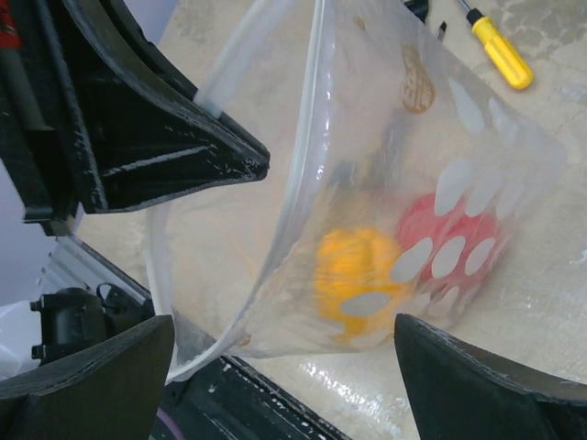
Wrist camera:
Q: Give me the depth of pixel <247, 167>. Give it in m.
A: 0.195 m
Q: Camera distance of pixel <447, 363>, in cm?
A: 9.8 cm
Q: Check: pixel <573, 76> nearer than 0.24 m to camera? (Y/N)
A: N
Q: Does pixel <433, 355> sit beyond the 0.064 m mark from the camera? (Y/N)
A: Y
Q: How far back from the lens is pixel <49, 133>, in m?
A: 0.147 m
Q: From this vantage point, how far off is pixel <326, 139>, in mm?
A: 142 mm
